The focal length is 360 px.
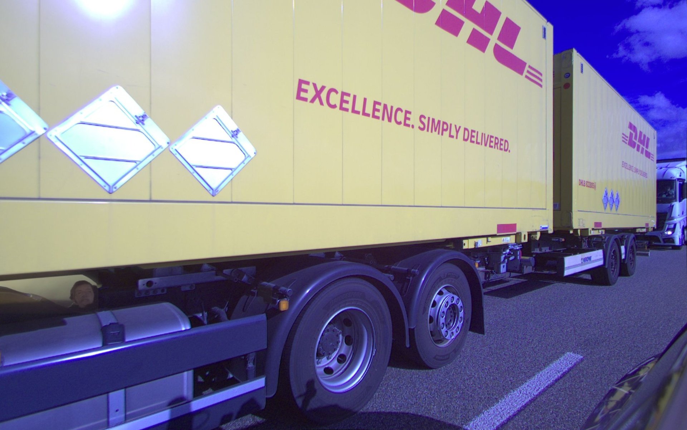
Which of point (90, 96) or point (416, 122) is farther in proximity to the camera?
point (416, 122)

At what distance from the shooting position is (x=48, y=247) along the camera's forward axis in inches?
56.8

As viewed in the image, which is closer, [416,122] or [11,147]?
[11,147]

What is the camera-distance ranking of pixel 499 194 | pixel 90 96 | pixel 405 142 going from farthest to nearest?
pixel 499 194
pixel 405 142
pixel 90 96

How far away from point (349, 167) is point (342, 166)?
6 cm

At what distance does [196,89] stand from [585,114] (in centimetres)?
650

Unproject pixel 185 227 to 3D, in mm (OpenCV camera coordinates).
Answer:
(-778, 78, 1801)

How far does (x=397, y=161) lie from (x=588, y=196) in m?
4.88

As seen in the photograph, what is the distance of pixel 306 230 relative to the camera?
2.27 metres

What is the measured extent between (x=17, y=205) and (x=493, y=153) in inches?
154

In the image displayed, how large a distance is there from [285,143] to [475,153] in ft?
7.42

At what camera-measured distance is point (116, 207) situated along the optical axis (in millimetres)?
1599

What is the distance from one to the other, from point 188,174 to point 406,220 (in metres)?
1.74

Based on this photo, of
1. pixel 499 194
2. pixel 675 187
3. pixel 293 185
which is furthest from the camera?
pixel 675 187

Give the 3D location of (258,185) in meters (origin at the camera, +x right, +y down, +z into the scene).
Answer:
(-0.47, -0.14, 2.08)

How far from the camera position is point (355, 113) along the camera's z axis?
8.38 ft

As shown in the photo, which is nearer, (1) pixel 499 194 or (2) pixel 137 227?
(2) pixel 137 227

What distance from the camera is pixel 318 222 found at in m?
2.35

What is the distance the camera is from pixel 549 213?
16.0 feet

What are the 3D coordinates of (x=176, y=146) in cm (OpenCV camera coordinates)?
(-80, -31, 176)

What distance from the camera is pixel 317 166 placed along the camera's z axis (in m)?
2.35

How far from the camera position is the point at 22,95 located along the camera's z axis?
4.50 feet

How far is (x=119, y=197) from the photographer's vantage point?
159cm
